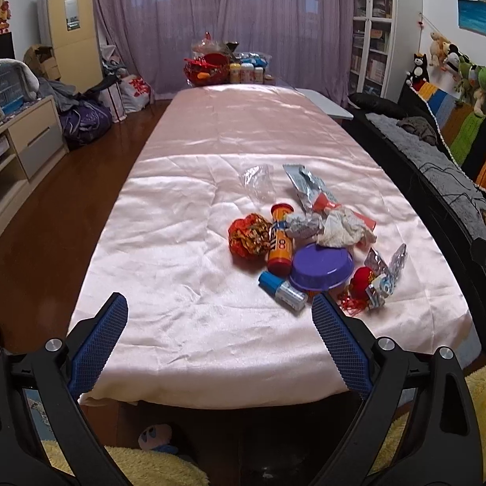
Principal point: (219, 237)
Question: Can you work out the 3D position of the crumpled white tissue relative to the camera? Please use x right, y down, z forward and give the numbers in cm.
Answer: [13.8, 0.2, 25.1]

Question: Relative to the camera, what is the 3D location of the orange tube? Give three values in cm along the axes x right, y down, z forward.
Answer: [6.6, 1.6, 27.0]

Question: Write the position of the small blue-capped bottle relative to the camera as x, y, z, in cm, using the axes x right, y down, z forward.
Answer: [6.4, 6.9, 23.8]

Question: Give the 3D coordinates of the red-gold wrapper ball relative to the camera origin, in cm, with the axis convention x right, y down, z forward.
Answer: [3.0, 0.8, 26.7]

